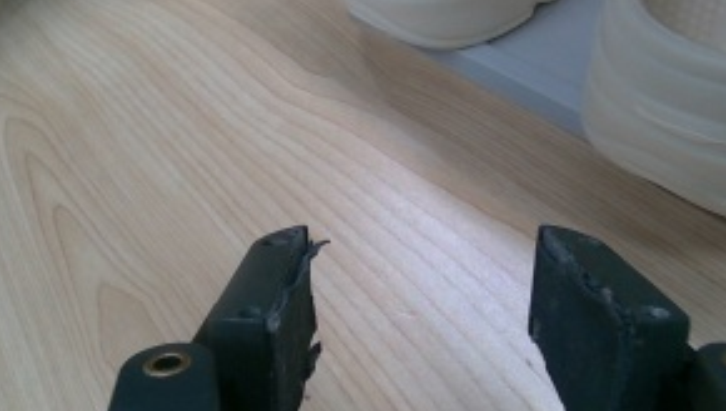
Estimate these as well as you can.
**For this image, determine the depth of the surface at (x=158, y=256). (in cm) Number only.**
22.0

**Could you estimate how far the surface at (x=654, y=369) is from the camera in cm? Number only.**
6.9

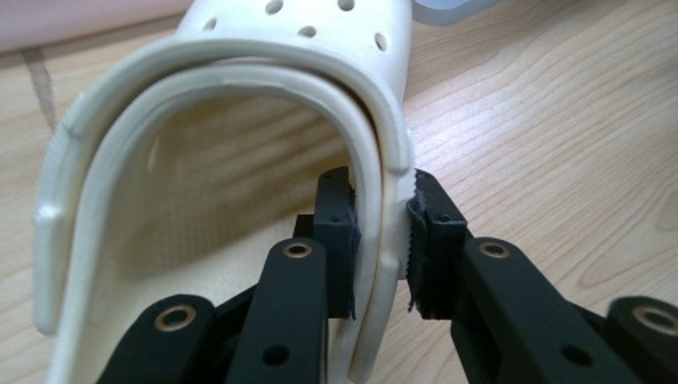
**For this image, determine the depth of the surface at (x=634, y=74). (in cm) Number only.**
21.4

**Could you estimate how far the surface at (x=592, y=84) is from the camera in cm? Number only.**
20.8

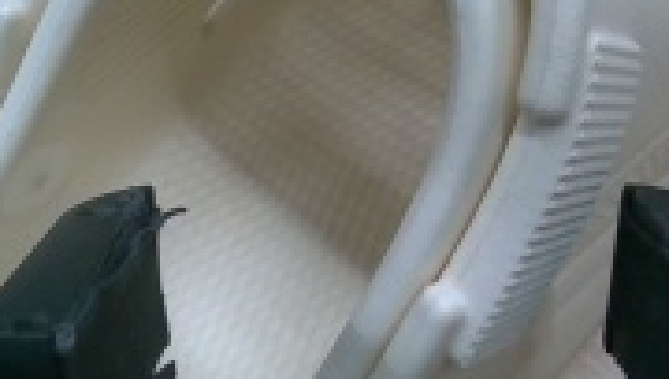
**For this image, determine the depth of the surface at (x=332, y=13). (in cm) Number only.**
20.5

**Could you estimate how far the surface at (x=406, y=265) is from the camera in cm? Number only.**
8.6

